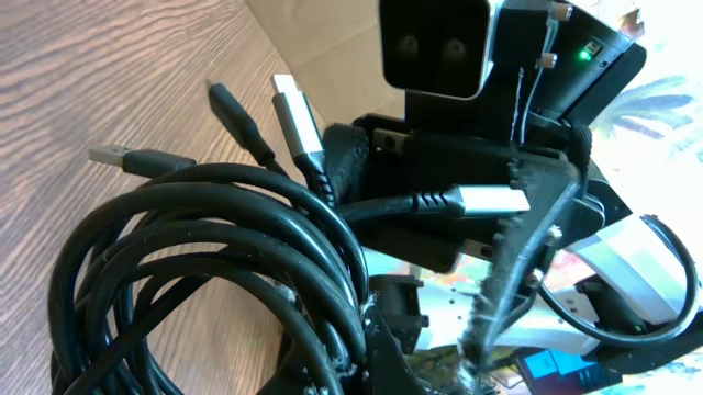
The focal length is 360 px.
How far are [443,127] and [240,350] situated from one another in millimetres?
328

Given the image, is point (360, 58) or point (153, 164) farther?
point (360, 58)

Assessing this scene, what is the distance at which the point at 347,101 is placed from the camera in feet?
2.757

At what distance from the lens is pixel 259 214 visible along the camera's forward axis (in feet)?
0.234

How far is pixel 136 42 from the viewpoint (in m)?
0.399

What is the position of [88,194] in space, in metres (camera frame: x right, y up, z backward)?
(-0.216, 0.003, -0.289)

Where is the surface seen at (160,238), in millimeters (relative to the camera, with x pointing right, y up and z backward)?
(-39, -8, -72)

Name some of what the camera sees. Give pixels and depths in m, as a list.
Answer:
- silver-tipped plug (482, 202): 0.118 m

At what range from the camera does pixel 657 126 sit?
0.874m

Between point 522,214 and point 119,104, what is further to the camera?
point 119,104

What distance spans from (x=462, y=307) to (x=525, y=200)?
0.286m

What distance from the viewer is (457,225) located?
0.499 feet

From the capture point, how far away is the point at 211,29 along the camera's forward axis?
0.553m

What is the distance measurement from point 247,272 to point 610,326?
1.423 ft

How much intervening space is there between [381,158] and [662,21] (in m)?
0.880

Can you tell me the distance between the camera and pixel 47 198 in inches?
10.32

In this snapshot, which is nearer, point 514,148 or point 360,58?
point 514,148

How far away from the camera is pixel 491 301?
104 millimetres
